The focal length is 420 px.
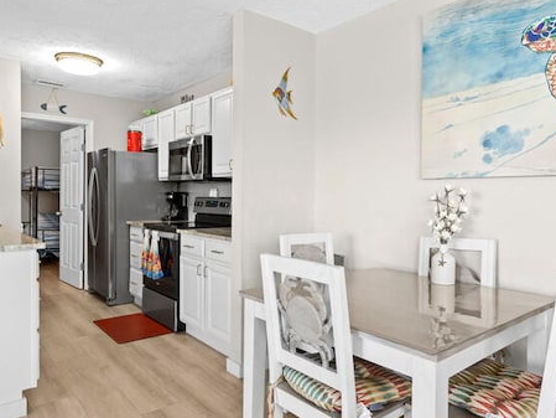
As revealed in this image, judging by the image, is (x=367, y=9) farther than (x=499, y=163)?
Yes

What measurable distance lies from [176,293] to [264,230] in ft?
4.14

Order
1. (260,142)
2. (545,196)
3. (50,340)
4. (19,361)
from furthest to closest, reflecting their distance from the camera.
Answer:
1. (50,340)
2. (260,142)
3. (19,361)
4. (545,196)

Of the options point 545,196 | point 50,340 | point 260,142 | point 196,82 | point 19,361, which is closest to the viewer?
point 545,196

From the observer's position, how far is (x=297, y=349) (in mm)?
1674

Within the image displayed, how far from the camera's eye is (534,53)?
197 centimetres

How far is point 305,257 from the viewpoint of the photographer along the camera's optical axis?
2428mm

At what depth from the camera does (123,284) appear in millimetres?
4674

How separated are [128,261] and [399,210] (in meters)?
3.23

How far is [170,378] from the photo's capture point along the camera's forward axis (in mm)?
2821

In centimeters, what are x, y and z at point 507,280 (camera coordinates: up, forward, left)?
(-36, 210, -116)

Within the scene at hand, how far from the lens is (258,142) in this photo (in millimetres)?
2846

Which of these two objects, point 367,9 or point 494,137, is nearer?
point 494,137

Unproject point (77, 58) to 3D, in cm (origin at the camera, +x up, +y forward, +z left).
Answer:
(128, 365, 171)

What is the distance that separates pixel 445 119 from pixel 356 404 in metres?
1.61

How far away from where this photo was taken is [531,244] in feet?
6.61

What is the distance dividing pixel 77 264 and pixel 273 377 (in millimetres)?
4373

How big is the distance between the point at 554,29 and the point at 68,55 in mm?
3548

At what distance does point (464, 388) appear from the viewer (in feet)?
4.95

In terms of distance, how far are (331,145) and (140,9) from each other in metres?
1.58

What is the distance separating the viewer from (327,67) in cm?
310

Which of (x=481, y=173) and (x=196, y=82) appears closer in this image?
(x=481, y=173)

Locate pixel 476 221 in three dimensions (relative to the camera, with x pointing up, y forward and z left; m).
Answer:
(-0.07, 2.23, -1.07)
